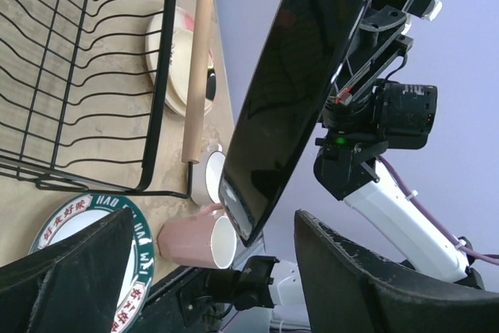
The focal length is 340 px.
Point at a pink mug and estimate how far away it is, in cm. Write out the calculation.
Pixel: (196, 237)
Edges: (188, 217), (207, 267)
Span in the image = √((207 − 188)² + (267 − 217)²) = 53 px
Physical span ≈ 8.6 cm
Depth = focal length × physical span / span in the image = 340 × 8.6 / 53 = 55.2 cm
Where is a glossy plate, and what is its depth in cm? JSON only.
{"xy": [87, 207], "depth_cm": 43.0}
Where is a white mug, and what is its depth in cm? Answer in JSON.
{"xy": [207, 170], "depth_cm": 62.5}
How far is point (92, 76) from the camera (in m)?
0.47
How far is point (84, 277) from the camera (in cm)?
9.7
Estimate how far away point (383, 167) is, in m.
0.43
